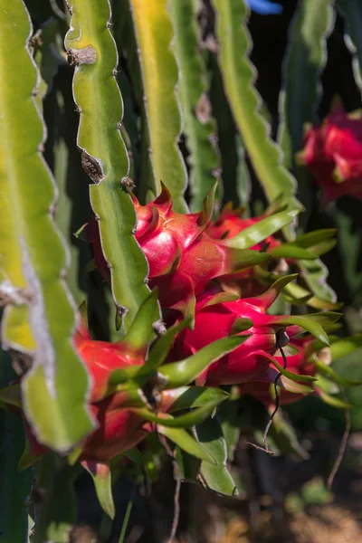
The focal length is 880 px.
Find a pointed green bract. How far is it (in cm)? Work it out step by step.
Pixel: (180, 418)
Endpoints: (131, 410), (225, 398)
Size in the image = sqrt((225 - 131)^2 + (410 - 398)^2) = 95 px
True size: about 5.9 cm
Distance = focal length * true size / size in the image = 880 * 5.9 / 95 = 54.7 cm
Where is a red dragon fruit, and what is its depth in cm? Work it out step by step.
Pixel: (132, 386)
Endpoints: (29, 439), (239, 338)
Size in the image = sqrt((239 - 29)^2 + (439 - 338)^2) = 233 px
True size: about 14.6 cm
Distance = focal length * true size / size in the image = 880 * 14.6 / 233 = 55.1 cm
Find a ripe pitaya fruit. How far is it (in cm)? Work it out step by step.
Pixel: (180, 251)
Endpoints: (86, 231), (263, 261)
Size in the image = sqrt((263 - 86)^2 + (261 - 231)^2) = 180 px
True size: about 13.0 cm
Distance = focal length * true size / size in the image = 880 * 13.0 / 180 = 63.6 cm
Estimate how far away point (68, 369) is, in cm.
48.8
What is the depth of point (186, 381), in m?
0.559
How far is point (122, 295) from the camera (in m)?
0.602
